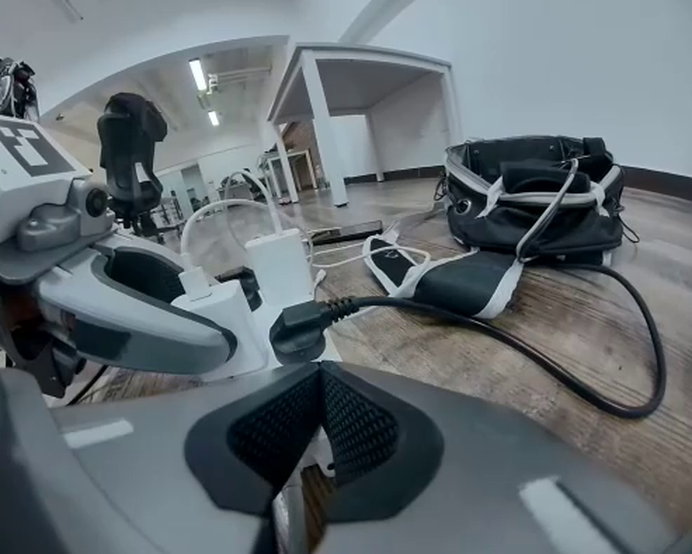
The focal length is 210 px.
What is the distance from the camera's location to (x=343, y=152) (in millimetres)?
2492

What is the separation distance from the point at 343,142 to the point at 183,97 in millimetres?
5121

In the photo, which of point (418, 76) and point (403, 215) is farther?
point (418, 76)

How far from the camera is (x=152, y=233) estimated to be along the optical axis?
1.33 meters

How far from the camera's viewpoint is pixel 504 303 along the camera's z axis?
143 millimetres

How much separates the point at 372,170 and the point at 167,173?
5847mm

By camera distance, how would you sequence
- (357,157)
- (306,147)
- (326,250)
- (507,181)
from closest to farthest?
(507,181), (326,250), (357,157), (306,147)

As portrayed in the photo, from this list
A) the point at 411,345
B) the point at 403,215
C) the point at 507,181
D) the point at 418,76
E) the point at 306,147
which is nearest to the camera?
the point at 411,345

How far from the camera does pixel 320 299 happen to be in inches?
10.04

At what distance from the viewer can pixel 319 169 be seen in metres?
3.58

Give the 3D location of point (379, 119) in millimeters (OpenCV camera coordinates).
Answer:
(344, -1459, 1674)

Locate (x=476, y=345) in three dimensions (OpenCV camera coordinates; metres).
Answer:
(0.101, 0.054, 0.150)

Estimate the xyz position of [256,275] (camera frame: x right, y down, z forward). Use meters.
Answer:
(-0.083, -0.001, 0.185)

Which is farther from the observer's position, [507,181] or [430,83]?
[430,83]

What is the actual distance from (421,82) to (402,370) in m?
1.82

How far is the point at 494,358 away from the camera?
0.444ft

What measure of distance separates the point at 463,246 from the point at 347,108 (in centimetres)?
194.9

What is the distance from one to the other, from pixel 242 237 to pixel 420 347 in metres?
0.78

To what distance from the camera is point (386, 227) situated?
0.49 meters

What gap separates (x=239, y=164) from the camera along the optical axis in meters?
4.84

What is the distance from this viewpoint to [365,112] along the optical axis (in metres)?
1.68

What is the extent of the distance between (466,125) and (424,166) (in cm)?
48.9

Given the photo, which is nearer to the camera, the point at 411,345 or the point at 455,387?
the point at 455,387
